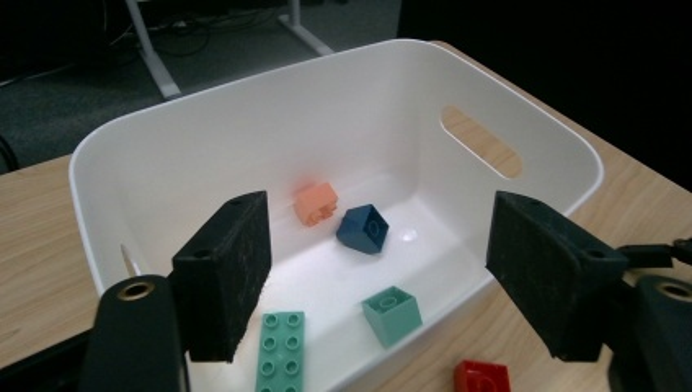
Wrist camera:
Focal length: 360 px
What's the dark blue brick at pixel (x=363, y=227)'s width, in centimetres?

4.1 centimetres

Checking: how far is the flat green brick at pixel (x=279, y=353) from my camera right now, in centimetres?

It's about 24.1 centimetres away.

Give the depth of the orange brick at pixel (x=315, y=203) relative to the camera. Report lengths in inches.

Looks like 12.2 inches.

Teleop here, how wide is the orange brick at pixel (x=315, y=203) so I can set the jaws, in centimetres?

Best guess: 3.8 centimetres.

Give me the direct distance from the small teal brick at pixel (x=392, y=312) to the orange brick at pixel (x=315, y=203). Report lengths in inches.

Looks like 4.4 inches.

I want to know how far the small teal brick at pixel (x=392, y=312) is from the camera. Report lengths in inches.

10.1 inches.

